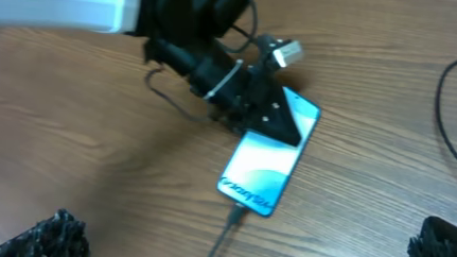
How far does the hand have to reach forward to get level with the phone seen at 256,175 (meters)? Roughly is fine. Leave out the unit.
0.29
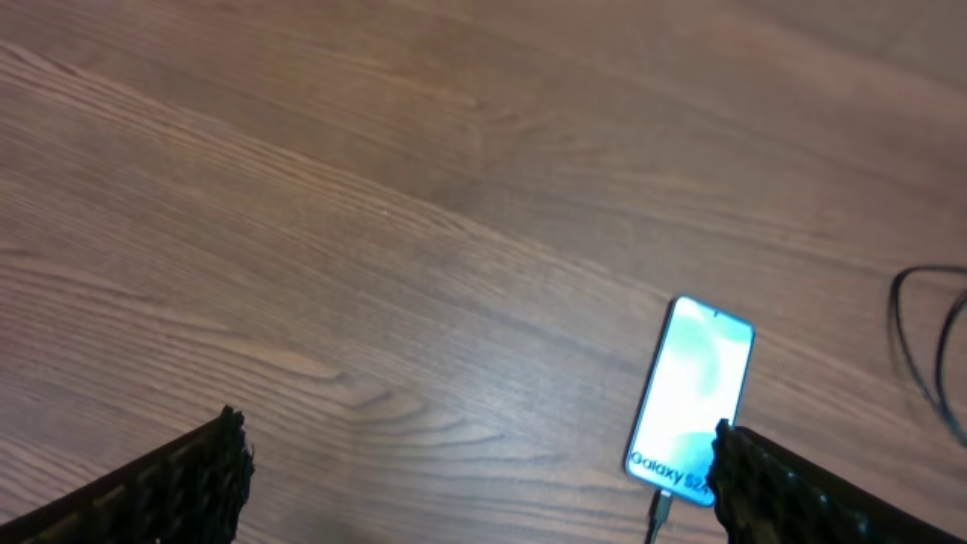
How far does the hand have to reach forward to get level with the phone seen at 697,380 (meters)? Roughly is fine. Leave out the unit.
0.26
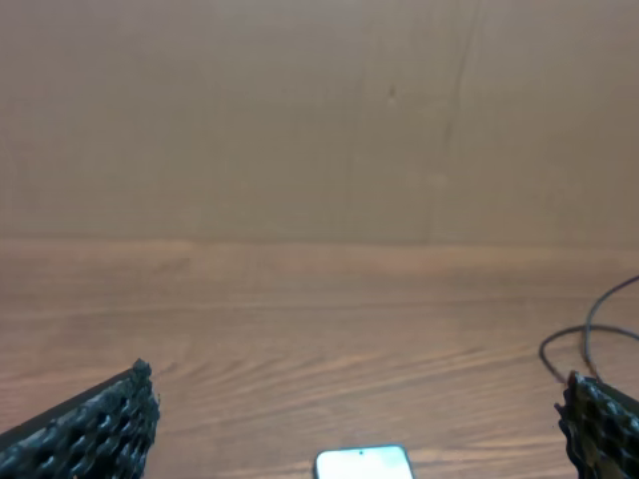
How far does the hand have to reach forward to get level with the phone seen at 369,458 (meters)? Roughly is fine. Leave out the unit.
0.17
